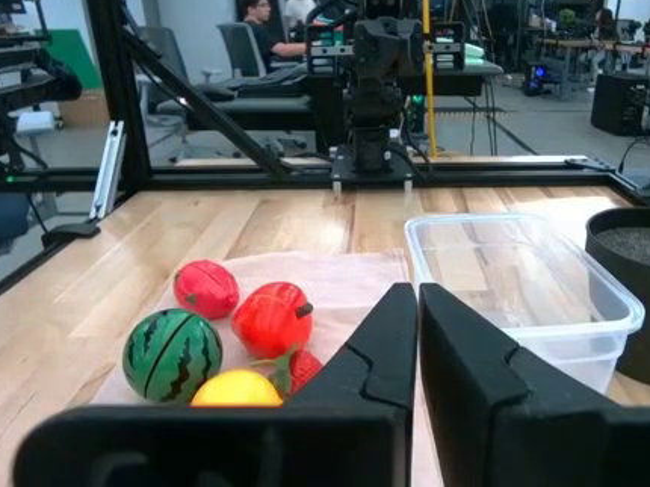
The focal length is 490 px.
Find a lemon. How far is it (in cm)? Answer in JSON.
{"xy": [239, 387], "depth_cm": 28.5}
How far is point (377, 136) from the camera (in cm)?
74.3
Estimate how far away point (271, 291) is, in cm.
37.5
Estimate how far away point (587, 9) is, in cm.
505.2
